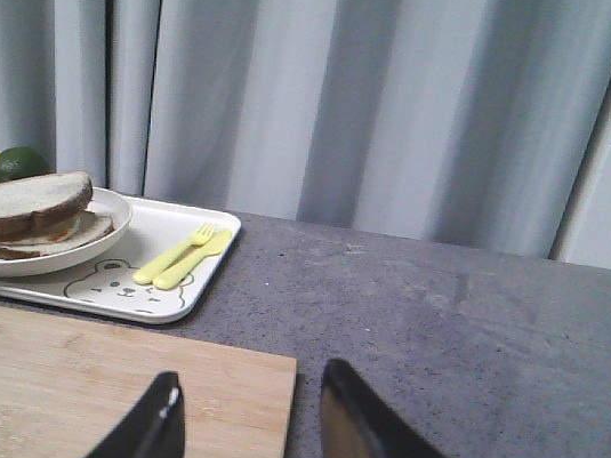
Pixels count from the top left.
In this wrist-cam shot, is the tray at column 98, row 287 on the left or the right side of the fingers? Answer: left
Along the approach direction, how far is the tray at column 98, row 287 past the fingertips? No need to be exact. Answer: 39 cm
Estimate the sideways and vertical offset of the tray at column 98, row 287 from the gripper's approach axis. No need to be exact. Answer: left 15 cm; down 15 cm
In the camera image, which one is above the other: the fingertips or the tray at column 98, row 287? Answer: the tray at column 98, row 287
